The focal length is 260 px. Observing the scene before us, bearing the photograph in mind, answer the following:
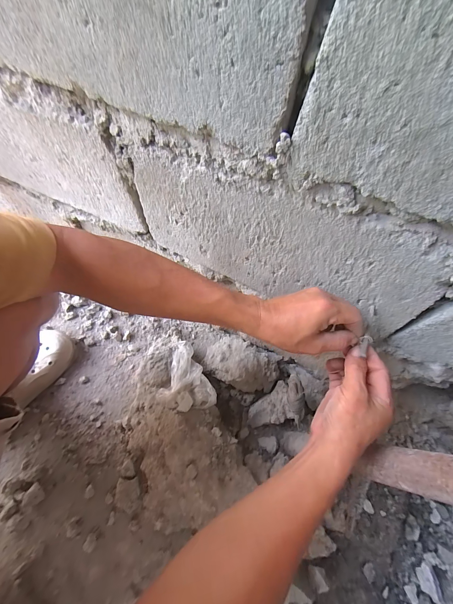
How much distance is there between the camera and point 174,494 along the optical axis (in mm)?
456

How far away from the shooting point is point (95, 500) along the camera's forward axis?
48.7cm

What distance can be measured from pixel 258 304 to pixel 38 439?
546 millimetres

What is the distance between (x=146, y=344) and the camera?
25.04 inches

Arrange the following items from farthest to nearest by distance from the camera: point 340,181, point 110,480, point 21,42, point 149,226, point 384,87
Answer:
point 110,480, point 149,226, point 21,42, point 340,181, point 384,87

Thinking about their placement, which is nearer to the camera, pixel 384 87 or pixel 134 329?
pixel 384 87

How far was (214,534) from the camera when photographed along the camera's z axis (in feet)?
0.79

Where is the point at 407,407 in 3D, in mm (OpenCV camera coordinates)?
(362, 209, 520)

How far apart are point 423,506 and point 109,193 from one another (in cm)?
81.2

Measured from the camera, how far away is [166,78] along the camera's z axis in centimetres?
22.6

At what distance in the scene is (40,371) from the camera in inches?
21.32

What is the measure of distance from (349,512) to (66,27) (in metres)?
0.59

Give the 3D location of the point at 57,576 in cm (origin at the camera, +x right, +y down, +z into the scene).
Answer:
(-28.5, 46.5, 44.1)

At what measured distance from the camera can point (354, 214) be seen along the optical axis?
0.26 meters

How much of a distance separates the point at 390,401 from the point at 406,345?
124mm

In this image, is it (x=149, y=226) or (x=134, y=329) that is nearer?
(x=149, y=226)

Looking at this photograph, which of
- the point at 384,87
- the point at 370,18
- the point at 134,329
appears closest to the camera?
the point at 370,18

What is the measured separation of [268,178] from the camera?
0.878 ft

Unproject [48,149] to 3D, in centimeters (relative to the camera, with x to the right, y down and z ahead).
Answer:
(-25.6, -21.9, 37.4)

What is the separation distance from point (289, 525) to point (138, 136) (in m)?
0.42

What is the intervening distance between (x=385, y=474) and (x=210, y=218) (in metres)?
0.37

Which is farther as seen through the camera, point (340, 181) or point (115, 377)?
point (115, 377)

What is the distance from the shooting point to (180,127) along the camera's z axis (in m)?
0.27
